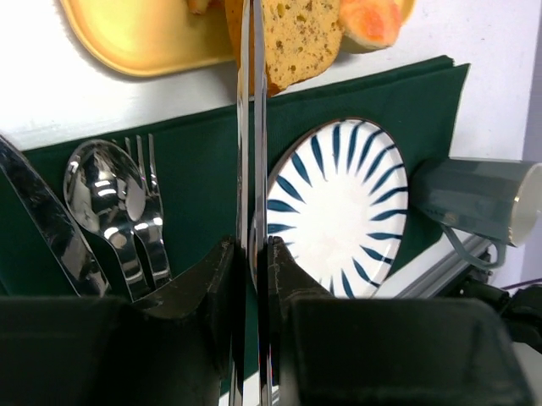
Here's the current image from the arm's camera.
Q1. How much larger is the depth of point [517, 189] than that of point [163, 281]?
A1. 75 millimeters.

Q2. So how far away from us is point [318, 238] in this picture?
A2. 306 millimeters.

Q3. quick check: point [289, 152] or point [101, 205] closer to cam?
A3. Point [101, 205].

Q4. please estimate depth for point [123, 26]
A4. 184 millimeters.

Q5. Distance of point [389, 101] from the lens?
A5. 310 millimeters.

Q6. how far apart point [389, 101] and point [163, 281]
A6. 253 millimeters.

